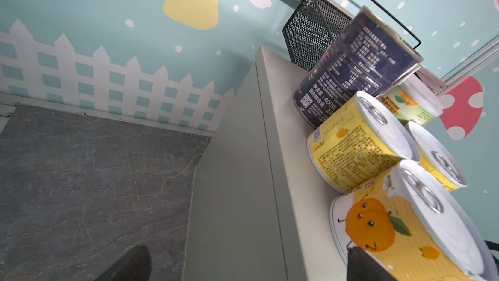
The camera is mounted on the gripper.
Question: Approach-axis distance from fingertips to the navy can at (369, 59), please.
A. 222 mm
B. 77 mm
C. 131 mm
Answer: C

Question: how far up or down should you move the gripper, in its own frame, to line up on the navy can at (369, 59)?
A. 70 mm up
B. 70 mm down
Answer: A

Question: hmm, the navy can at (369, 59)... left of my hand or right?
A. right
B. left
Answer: A

